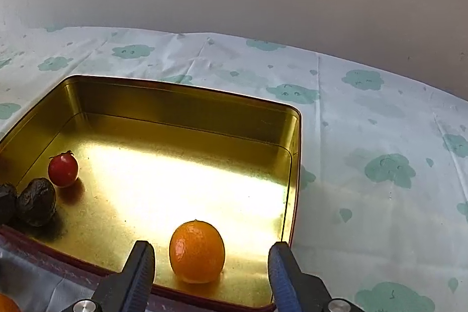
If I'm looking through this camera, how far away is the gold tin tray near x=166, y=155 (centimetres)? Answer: I'd say 27.7 cm.
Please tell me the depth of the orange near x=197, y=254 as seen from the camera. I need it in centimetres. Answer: 17.9 cm or so.
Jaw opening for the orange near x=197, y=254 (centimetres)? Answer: Probably around 3.4 cm.
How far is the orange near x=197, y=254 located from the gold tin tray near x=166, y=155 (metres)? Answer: Around 0.121 m, point to point.
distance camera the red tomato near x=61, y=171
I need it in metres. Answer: Roughly 0.235 m from the viewpoint.
